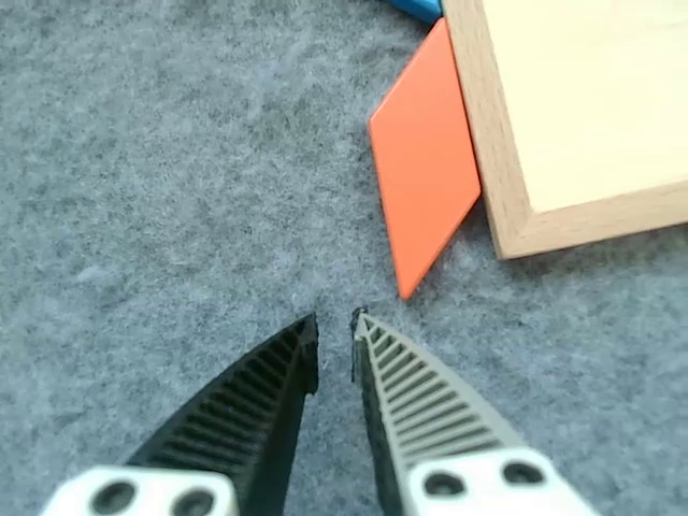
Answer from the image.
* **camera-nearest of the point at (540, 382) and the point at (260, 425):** point at (260, 425)
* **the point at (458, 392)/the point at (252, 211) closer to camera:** point at (458, 392)
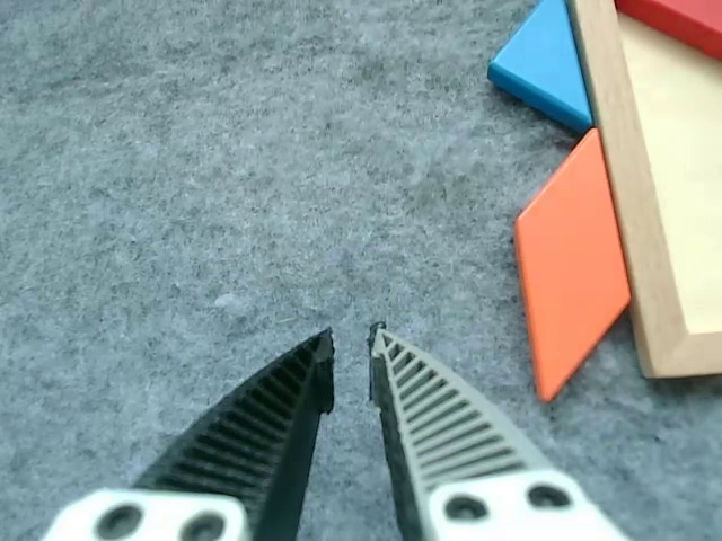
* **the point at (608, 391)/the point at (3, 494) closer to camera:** point at (608, 391)
